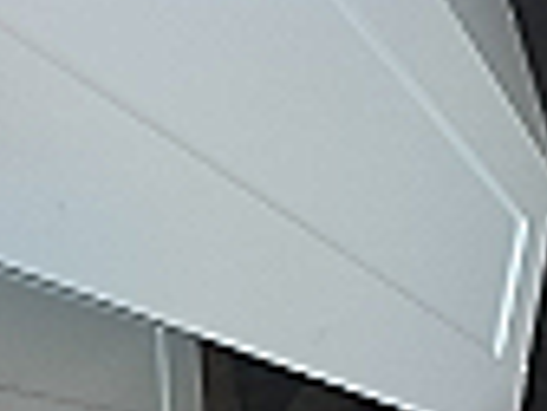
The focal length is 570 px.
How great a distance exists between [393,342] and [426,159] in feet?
0.65

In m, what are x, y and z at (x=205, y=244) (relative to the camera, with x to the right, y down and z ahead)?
(-0.046, 0.027, 0.391)

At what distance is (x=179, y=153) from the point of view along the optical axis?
1.230 ft

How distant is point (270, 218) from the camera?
0.44 metres

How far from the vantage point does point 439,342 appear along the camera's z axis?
0.64 m

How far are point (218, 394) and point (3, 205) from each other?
1.02m

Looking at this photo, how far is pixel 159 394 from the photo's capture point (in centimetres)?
107.6

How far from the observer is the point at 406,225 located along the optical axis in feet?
1.92

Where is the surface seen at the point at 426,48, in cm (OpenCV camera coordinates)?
(16.7, -17.0, 60.9)

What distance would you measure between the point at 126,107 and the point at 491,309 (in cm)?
58.5

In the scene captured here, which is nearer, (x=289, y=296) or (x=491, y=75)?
(x=289, y=296)

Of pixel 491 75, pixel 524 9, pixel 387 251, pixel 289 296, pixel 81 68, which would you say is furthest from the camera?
pixel 524 9

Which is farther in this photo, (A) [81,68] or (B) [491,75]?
(B) [491,75]

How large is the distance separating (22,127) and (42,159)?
0.02 meters

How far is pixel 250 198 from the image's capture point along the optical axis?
0.42 meters

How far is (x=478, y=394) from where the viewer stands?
720mm

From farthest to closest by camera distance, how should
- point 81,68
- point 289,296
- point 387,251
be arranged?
1. point 387,251
2. point 289,296
3. point 81,68

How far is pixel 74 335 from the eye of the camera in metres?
0.99

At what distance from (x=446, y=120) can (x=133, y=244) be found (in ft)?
1.39

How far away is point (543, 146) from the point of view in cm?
92.1

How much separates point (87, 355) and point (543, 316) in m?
0.76

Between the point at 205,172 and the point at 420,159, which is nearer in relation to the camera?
the point at 205,172

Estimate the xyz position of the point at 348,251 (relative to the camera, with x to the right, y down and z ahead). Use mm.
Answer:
(68, 41, 511)
